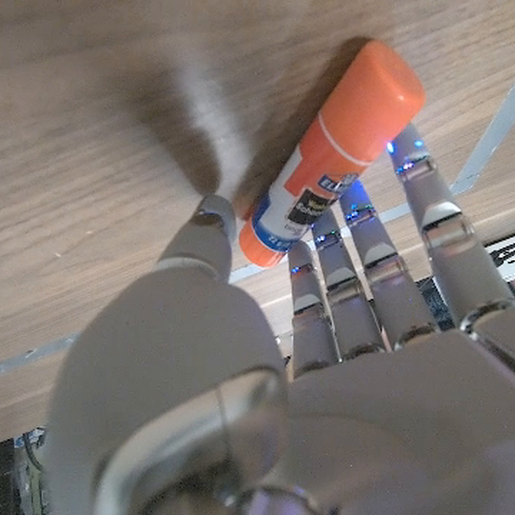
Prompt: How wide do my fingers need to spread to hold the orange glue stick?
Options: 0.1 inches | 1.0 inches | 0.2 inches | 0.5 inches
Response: 1.0 inches

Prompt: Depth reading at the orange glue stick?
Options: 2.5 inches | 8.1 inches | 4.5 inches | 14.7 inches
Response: 4.5 inches

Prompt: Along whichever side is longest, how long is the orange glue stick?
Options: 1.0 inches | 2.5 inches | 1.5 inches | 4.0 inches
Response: 4.0 inches

